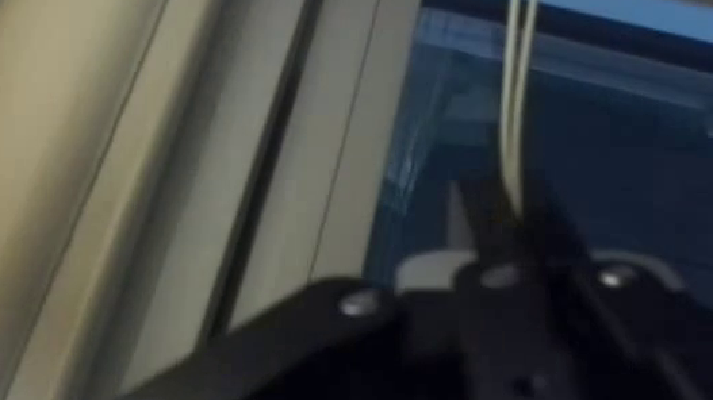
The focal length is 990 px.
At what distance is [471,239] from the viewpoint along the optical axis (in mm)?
145

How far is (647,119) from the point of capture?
14.42 inches

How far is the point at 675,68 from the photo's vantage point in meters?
0.370

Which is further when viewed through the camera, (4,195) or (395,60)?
(395,60)

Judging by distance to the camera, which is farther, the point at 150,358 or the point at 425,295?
the point at 150,358

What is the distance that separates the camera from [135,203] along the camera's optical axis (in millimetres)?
244

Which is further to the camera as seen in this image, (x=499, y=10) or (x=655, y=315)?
(x=499, y=10)

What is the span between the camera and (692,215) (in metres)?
0.351

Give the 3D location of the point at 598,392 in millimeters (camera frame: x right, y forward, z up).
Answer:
(28, 120, -23)

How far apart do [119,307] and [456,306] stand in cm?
14.0

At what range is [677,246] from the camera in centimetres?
34.5

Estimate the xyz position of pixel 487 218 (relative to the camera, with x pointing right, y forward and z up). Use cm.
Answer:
(1.9, 14.8, -0.3)

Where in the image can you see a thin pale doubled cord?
(514, 131)

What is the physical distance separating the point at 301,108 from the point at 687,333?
0.698 ft

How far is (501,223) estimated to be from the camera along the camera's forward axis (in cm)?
14.5

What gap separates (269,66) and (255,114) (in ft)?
0.059

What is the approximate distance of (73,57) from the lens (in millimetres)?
249
